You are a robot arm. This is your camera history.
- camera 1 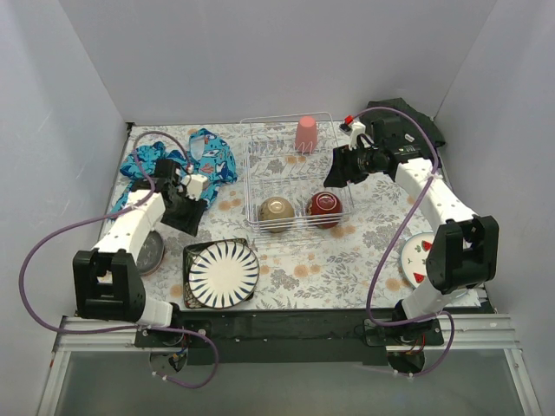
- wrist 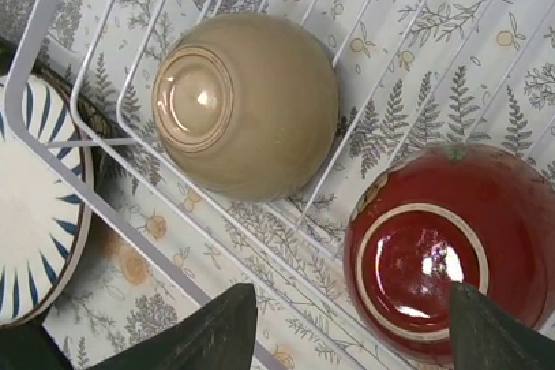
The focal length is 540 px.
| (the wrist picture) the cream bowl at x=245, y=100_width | 9.6 centimeters |
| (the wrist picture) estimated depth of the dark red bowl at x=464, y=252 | 21.8 centimeters |
